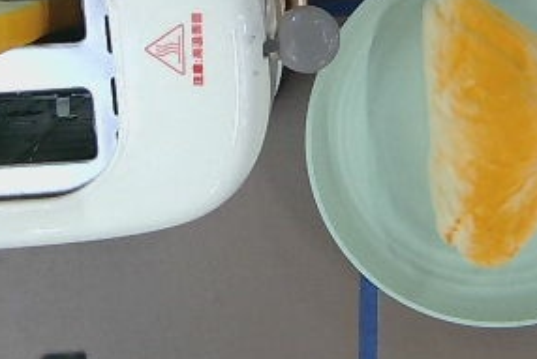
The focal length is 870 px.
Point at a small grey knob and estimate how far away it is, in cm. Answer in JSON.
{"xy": [306, 36], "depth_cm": 30.9}
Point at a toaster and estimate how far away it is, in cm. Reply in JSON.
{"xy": [115, 126], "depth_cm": 29.8}
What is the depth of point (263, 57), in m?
0.30
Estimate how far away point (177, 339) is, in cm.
47.5
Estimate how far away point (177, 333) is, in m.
0.47
